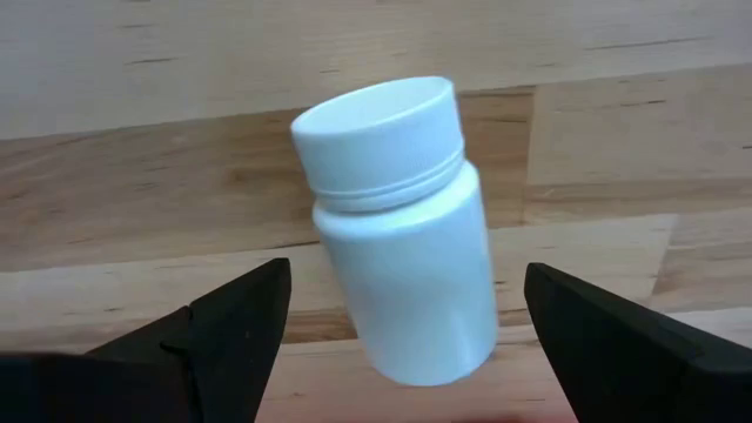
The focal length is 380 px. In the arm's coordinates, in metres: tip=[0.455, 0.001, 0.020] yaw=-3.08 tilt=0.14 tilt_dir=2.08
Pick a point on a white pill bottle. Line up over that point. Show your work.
White pill bottle: at (400, 246)
Going straight down, the gripper lands at: (414, 281)
Offset right in the picture ≈ -0.007 m
Offset up in the picture ≈ 0.027 m
Picture right, in the arm's axes = (cos(yaw), sin(yaw)) = (cos(-3.08), sin(-3.08)) = (-0.998, -0.062)
Picture up, in the arm's axes = (-sin(yaw), cos(yaw)) = (0.062, -0.998)
Move = offset right * picture right + offset up * picture up = -0.007 * (-0.998, -0.062) + 0.027 * (0.062, -0.998) = (0.009, -0.027) m
New position = tip + move = (0.455, 0.001) + (0.009, -0.027) = (0.464, -0.026) m
Length of the move = sqrt(0.009^2 + (-0.027)^2) = 0.028 m
Lined up already (within 0.02 m)? 0.028 >= 0.02, so no
